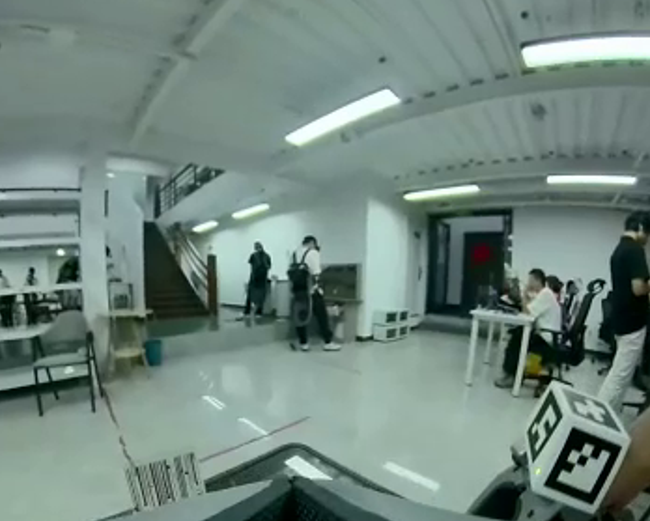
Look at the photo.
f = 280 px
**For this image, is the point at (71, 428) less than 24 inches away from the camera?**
no

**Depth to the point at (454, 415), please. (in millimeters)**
I'd estimate 1896 millimeters.

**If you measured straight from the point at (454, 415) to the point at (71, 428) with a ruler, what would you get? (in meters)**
My estimate is 2.838 meters.

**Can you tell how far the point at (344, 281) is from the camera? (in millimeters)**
The point at (344, 281) sits about 4751 millimeters away.

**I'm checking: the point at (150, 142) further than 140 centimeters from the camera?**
yes

